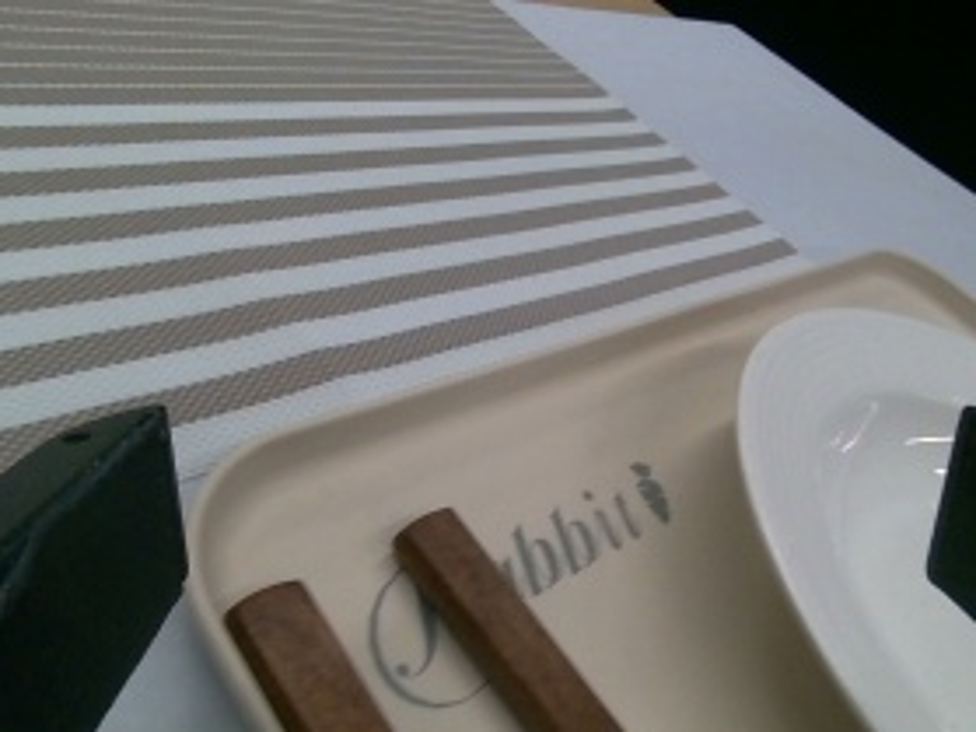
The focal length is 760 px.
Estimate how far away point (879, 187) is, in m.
0.475
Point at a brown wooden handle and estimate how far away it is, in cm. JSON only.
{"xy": [571, 726], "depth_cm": 14.5}
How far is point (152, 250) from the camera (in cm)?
21.2
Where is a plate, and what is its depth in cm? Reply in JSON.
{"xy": [865, 376], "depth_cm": 24.3}
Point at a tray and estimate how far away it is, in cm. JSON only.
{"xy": [571, 446], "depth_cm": 21.3}
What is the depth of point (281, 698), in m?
0.131
